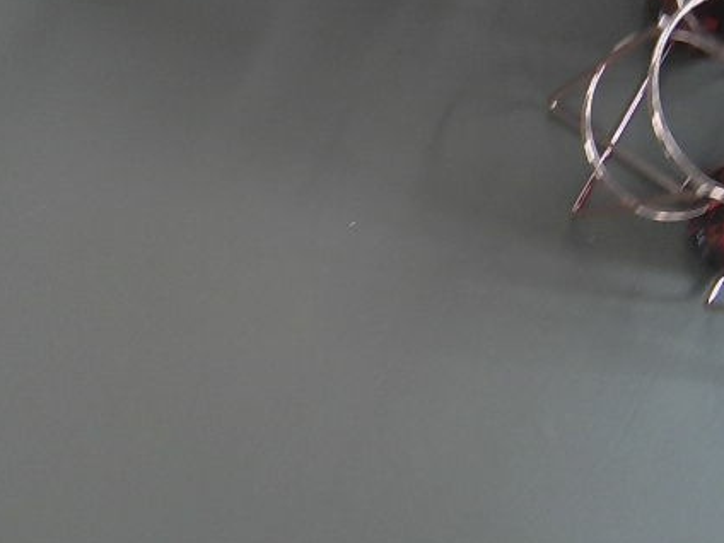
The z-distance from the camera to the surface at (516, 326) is 0.401 m.
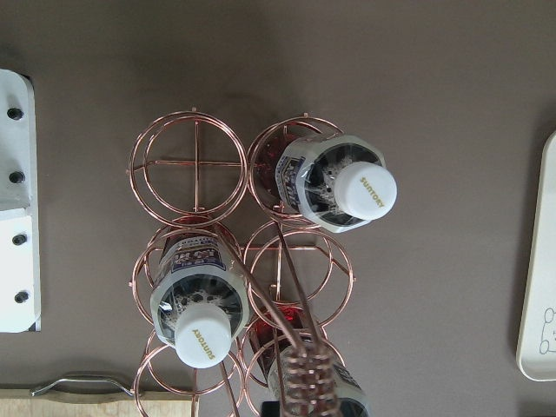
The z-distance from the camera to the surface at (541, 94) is 0.436 m.
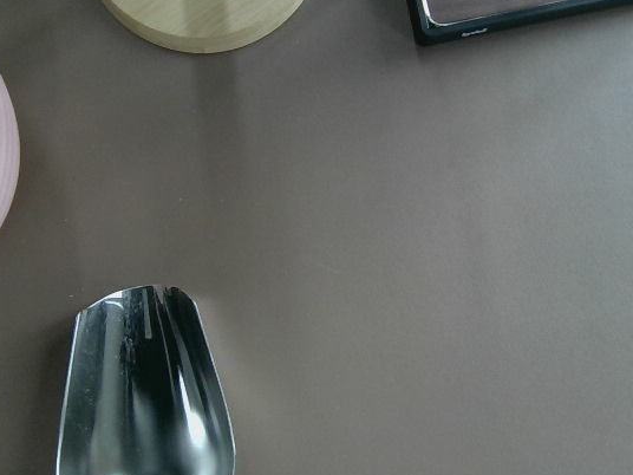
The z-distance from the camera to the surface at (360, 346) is 0.338 m.
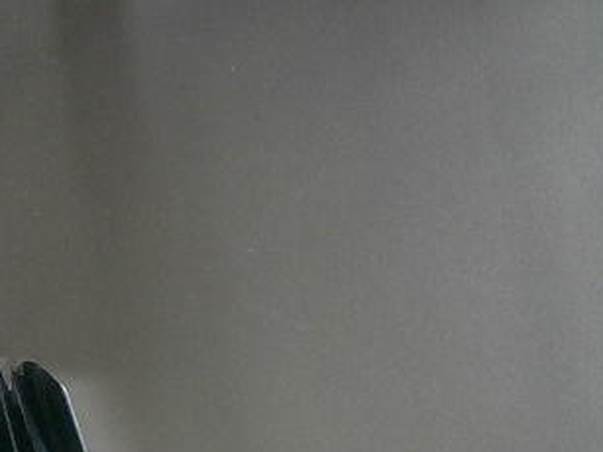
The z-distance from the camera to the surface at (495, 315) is 0.333 m.
